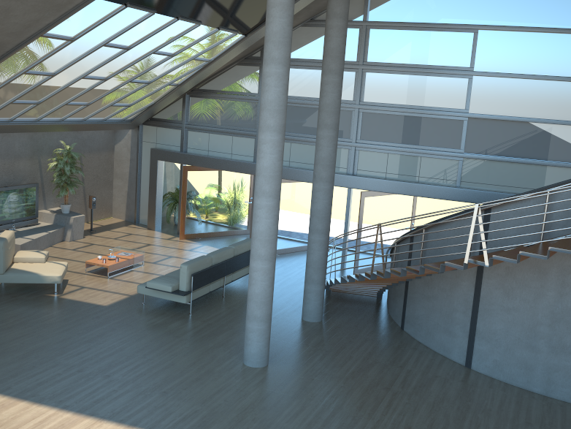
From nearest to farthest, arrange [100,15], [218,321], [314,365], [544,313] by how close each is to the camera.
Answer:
[544,313]
[314,365]
[100,15]
[218,321]

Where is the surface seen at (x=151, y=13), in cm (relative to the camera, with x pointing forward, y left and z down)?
(1116, 232, -347)

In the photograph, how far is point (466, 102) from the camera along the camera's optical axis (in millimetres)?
14015

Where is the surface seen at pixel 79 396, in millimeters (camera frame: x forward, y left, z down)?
(8337, 2635, 2322)

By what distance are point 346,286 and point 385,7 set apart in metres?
6.43

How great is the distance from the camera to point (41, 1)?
370 inches

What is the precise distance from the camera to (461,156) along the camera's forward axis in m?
14.2

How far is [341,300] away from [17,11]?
306 inches

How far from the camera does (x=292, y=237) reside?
1668cm

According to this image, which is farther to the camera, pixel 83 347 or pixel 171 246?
pixel 171 246

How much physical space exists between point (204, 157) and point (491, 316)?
9243mm

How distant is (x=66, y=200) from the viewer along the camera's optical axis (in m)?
16.5

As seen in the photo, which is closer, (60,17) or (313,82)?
(60,17)

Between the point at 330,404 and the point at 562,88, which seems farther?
the point at 562,88

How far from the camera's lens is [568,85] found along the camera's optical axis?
13.4m

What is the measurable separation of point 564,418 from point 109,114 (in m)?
12.3

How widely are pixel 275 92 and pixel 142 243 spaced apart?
8759 mm

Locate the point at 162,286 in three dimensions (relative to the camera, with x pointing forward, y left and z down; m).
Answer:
(11.45, 2.17, 1.27)

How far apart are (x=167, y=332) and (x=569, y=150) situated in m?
9.06

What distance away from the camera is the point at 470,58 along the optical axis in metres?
13.9

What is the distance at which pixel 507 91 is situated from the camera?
45.1 feet

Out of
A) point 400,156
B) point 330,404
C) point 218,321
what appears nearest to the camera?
point 330,404

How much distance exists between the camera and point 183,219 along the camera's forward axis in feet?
56.4
